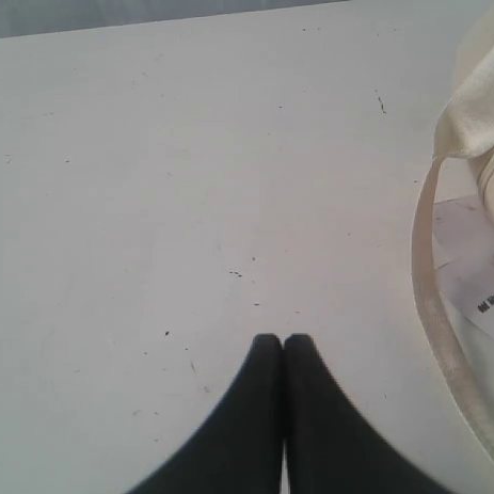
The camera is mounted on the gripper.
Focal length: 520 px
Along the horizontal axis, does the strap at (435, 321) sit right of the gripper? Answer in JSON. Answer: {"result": true}
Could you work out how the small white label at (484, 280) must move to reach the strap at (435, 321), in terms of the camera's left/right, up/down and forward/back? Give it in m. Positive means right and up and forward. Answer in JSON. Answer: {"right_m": -0.031, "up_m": -0.020, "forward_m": -0.017}
